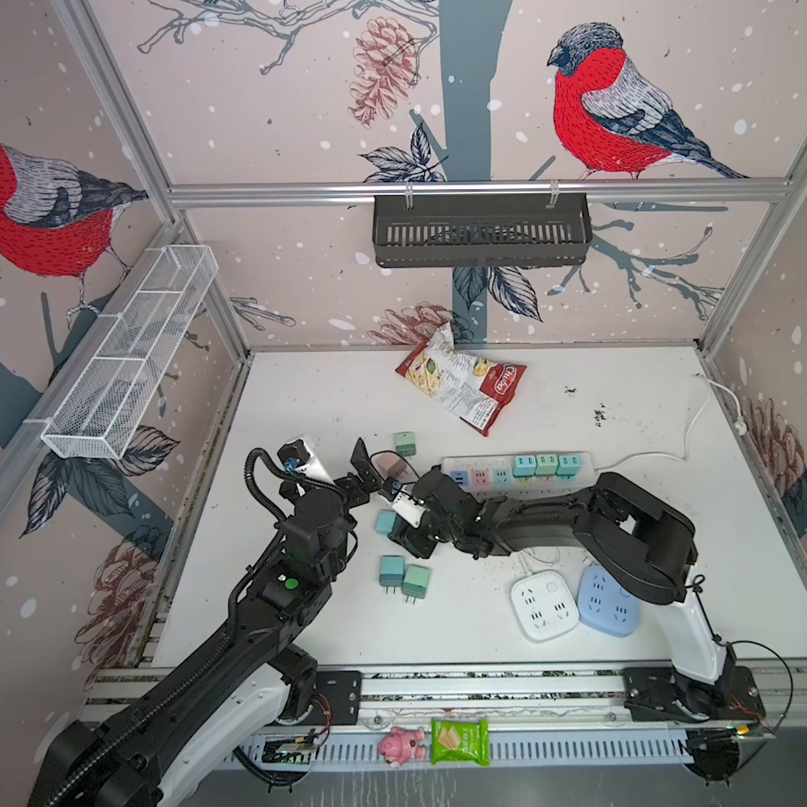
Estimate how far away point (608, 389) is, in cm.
115.2
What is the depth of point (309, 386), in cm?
115.7
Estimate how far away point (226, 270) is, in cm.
109.1
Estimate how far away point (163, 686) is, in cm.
46.8
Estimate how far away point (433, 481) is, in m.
0.758
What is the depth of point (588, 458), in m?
0.997
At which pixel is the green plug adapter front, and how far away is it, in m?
(416, 579), 0.849 m
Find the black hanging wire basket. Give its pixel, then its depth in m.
(545, 228), 0.954 m
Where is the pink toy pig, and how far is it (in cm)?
(401, 746), 69.0 cm
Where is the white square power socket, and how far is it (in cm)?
(545, 608), 80.9 cm
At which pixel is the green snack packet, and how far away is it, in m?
(450, 740), 0.698 m
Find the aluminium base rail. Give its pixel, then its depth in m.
(535, 715), 0.737 m
